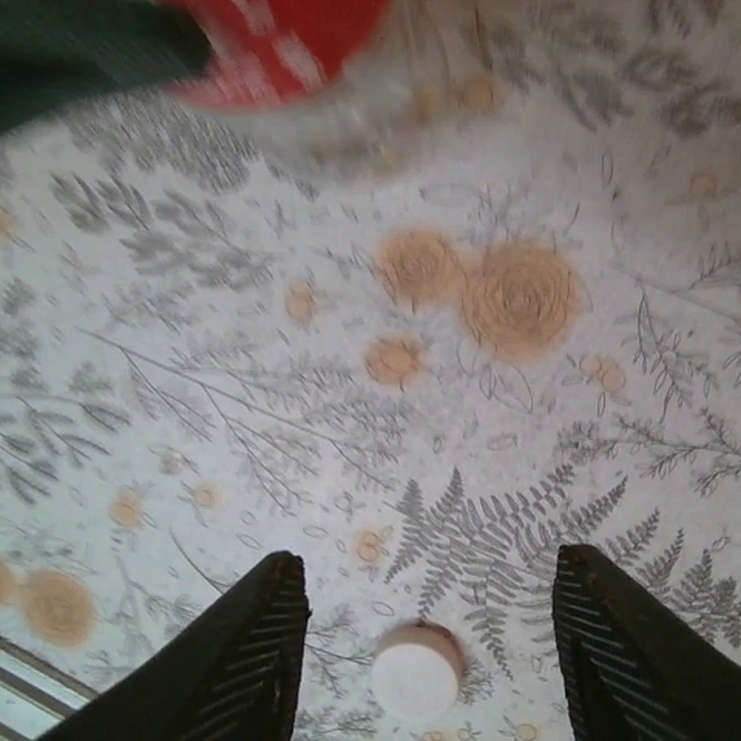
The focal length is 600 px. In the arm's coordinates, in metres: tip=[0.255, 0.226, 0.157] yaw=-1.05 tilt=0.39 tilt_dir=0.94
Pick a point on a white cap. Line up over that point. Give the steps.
White cap: at (419, 670)
Where the gripper would land: (488, 412)
Gap right in the picture ≈ -0.031 m
Gap up in the picture ≈ -0.116 m
Picture right, in the arm's axes = (cos(yaw), sin(yaw)) = (cos(-1.05), sin(-1.05)) = (0.498, -0.867)
Picture up, in the arm's axes = (-sin(yaw), cos(yaw)) = (0.867, 0.498)
Move = gap right · picture right + gap up · picture up = -0.031 · (0.498, -0.867) + (-0.116) · (0.867, 0.498) = (-0.116, -0.031) m
Target = tip + move = (0.255, 0.226) + (-0.116, -0.031) = (0.139, 0.195) m
Length of the move = √((-0.116)² + (-0.031)²) = 0.120 m
Lined up to begin with (within 0.02 m)? 0.120 ≥ 0.02, so no
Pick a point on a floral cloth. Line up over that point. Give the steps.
Floral cloth: at (613, 328)
Where the gripper would land: (488, 412)
Gap right in the picture ≈ 0.048 m
Gap up in the picture ≈ 0.033 m
Picture right, in the arm's axes = (cos(yaw), sin(yaw)) = (cos(-1.05), sin(-1.05)) = (0.498, -0.867)
Picture up, in the arm's axes = (-sin(yaw), cos(yaw)) = (0.867, 0.498)
Move = gap right · picture right + gap up · picture up = 0.048 · (0.498, -0.867) + 0.033 · (0.867, 0.498) = (0.053, -0.025) m
Target = tip + move = (0.255, 0.226) + (0.053, -0.025) = (0.308, 0.201) m
Length of the move = √(0.053² + (-0.025)²) = 0.059 m
Lined up to begin with (within 0.02 m)? 0.059 ≥ 0.02, so no
